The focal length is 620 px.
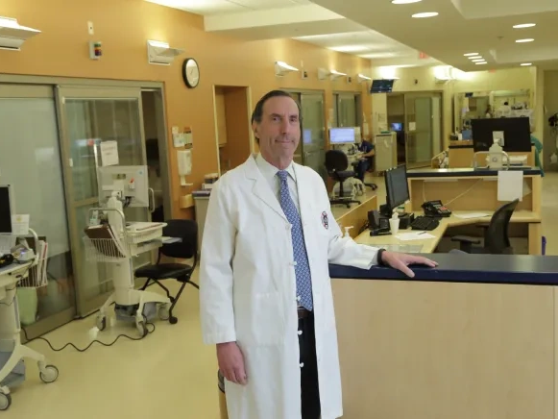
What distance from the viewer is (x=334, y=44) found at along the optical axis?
11737 mm

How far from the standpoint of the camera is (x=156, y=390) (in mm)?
3964

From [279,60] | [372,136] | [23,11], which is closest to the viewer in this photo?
[23,11]

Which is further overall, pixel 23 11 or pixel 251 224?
pixel 23 11

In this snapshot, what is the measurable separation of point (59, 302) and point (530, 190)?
4.36 metres

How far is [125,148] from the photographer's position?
6.35 m

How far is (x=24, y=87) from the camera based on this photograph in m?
4.96

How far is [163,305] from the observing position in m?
5.35

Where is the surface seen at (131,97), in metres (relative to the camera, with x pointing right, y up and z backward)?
(-1.49, 1.13, -6.23)

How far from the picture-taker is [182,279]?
17.2ft

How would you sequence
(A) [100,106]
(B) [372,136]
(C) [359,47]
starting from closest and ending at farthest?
1. (A) [100,106]
2. (C) [359,47]
3. (B) [372,136]

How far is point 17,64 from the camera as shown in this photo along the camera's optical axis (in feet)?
15.8

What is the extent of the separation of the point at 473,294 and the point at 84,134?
4396 millimetres

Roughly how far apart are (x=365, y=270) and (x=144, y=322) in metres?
3.01

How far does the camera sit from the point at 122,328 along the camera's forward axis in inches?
205

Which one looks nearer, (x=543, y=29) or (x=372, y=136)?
(x=543, y=29)

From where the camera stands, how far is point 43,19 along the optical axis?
5.08 m

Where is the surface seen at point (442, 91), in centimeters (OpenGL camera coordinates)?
(454, 327, -1705)

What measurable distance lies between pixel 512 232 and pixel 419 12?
2281 millimetres

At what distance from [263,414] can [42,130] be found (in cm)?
396

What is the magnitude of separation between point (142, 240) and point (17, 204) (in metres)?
1.04

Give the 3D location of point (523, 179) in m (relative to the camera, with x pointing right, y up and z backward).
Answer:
(2.25, 0.28, -5.63)

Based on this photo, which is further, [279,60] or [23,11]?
[279,60]
